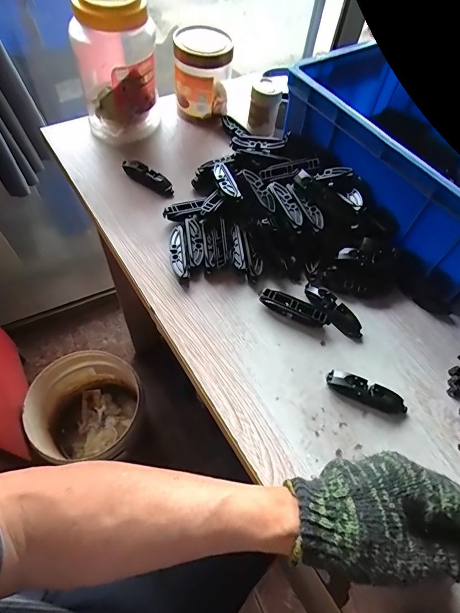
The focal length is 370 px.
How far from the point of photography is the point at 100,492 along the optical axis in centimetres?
28.0

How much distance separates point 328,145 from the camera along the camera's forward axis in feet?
1.505

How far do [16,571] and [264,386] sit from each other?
240mm

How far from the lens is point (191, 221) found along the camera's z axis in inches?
18.24

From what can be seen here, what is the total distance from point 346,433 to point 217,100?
51.1 centimetres

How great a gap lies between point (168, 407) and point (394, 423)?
761 mm

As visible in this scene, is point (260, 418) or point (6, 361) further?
point (6, 361)

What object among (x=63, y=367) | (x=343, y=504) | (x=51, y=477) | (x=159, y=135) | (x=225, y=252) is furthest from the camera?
(x=63, y=367)

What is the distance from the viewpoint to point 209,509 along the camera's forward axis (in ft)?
0.894

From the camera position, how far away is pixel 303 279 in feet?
1.456

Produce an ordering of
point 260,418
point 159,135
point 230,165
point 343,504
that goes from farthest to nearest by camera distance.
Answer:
point 159,135 → point 230,165 → point 260,418 → point 343,504

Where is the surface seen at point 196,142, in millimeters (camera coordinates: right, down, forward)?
(-55, -271, 605)

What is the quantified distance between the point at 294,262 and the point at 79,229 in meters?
0.964

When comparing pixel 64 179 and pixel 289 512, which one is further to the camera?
pixel 64 179

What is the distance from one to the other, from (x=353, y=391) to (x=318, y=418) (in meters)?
0.044

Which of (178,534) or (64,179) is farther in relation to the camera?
(64,179)

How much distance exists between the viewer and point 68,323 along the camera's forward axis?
117.0cm

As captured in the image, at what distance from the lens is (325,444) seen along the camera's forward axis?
0.347 meters

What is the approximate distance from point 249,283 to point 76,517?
0.278 m

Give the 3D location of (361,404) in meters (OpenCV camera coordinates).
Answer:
(0.132, 0.098, 0.367)

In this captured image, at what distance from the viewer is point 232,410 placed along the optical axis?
1.166 feet

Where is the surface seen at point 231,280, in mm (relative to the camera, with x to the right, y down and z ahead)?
(2, -31, 439)

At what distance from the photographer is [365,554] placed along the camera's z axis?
23.9 cm
